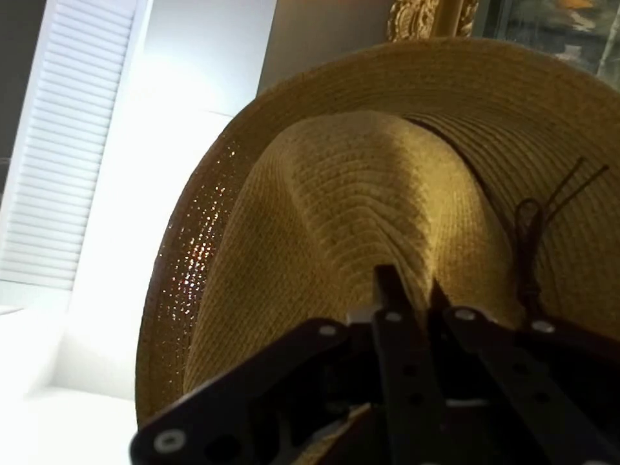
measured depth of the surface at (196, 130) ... 2.18m.
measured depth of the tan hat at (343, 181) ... 0.17m.
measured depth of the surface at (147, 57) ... 2.12m.
